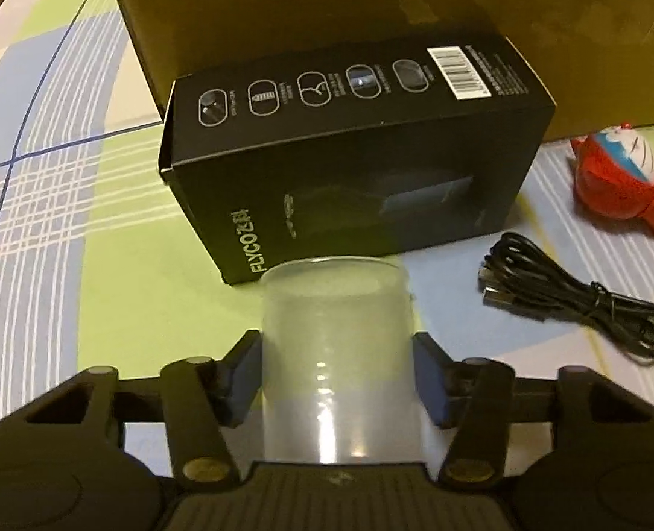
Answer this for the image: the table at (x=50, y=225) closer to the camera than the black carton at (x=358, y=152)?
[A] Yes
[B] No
[B] No
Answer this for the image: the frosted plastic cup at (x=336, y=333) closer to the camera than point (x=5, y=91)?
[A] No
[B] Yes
[B] Yes
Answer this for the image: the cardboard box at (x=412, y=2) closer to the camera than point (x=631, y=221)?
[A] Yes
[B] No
[A] Yes
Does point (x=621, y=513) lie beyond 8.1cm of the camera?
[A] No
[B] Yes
[A] No
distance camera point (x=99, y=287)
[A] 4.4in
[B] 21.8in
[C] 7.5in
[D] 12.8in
[C] 7.5in
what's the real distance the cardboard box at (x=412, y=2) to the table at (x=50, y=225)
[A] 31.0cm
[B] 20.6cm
[B] 20.6cm
